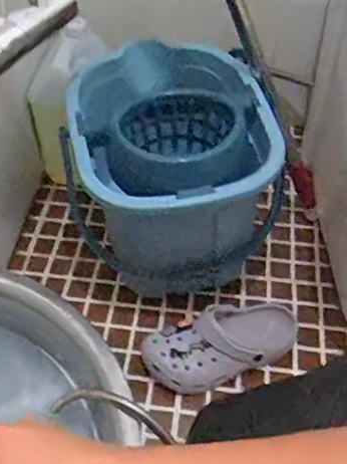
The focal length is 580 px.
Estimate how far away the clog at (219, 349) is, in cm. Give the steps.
Edge pixels: (150, 374), (292, 312)
Real span ≈ 23.8 cm
Span in pixels = √((292 - 150)² + (374 - 312)²) = 155 px
Distance = focal length × real span / span in pixels = 580 × 23.8 / 155 = 89.1 cm
